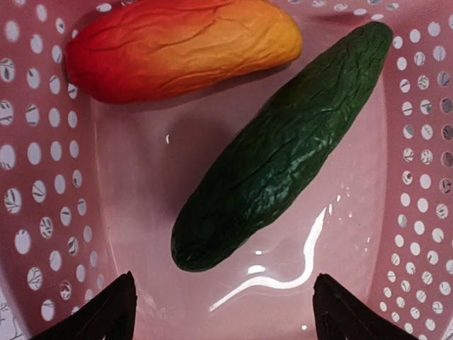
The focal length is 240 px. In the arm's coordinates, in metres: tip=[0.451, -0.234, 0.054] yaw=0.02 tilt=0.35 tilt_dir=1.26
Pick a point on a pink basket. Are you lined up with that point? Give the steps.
Pink basket: at (98, 177)
Where the gripper would land: (216, 244)
Offset right in the image ≈ -0.068 m
Offset up in the image ≈ 0.042 m
Image right, in the arm's axes = (cos(yaw), sin(yaw)) = (cos(0.02), sin(0.02)) = (1.000, 0.020)
Image up, in the arm's axes = (-sin(yaw), cos(yaw)) = (-0.020, 1.000)
Move = offset right × image right + offset up × image up = -0.068 × (1.000, 0.020) + 0.042 × (-0.020, 1.000) = (-0.069, 0.041) m
New position = tip + move = (0.451, -0.234) + (-0.069, 0.041) = (0.382, -0.193) m
Length of the move = √((-0.069)² + 0.041²) = 0.080 m
Lined up (within 0.02 m)? 0.080 ≥ 0.02, so no
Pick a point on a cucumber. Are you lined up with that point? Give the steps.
Cucumber: at (279, 152)
Where the gripper would land: (216, 244)
Offset right in the image ≈ 0.023 m
Offset up in the image ≈ 0.057 m
Image right, in the arm's axes = (cos(yaw), sin(yaw)) = (cos(0.02), sin(0.02)) = (1.000, 0.020)
Image up, in the arm's axes = (-sin(yaw), cos(yaw)) = (-0.020, 1.000)
Move = offset right × image right + offset up × image up = 0.023 × (1.000, 0.020) + 0.057 × (-0.020, 1.000) = (0.022, 0.057) m
New position = tip + move = (0.451, -0.234) + (0.022, 0.057) = (0.473, -0.177) m
Length of the move = √(0.022² + 0.057²) = 0.061 m
Lined up (within 0.02 m)? 0.061 ≥ 0.02, so no
